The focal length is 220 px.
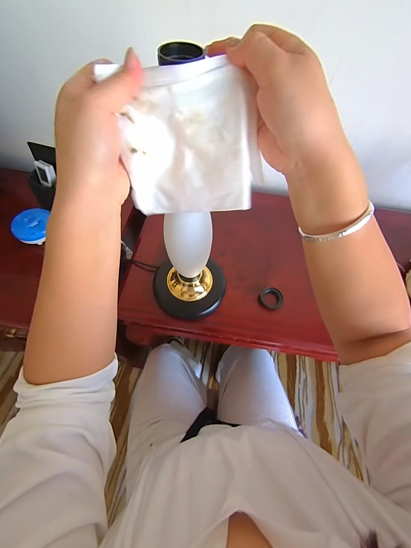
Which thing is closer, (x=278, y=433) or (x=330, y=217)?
(x=330, y=217)

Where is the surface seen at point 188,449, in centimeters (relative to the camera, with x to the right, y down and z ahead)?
(-2.0, 20.9, 26.0)

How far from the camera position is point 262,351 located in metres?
0.72

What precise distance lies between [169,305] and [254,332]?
216 mm

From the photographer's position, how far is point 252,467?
228 millimetres

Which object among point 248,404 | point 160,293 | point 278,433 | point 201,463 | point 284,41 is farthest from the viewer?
point 248,404

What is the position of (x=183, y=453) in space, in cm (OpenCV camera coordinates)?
(-2.6, 21.0, 25.6)

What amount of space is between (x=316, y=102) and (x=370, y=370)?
25.6 cm

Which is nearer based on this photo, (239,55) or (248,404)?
(239,55)

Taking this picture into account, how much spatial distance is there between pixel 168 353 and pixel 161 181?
1.985 feet

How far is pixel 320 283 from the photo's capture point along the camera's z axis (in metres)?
0.25

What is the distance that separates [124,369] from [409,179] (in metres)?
1.35

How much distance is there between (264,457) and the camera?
23.9 centimetres

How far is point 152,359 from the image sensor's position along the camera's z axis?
68.0 cm

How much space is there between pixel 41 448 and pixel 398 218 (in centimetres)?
96.2

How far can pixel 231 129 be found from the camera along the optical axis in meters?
0.18

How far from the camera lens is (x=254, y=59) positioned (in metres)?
0.16

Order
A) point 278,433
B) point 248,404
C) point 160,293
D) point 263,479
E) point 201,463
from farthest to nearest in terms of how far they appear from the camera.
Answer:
point 248,404, point 160,293, point 278,433, point 201,463, point 263,479

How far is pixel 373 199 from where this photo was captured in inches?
30.01

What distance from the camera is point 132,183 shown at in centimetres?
21.9

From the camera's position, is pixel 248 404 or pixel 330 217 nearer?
pixel 330 217

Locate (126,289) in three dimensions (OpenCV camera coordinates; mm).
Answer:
(-197, 37, 542)

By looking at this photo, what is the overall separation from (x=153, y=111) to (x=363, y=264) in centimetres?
24.2
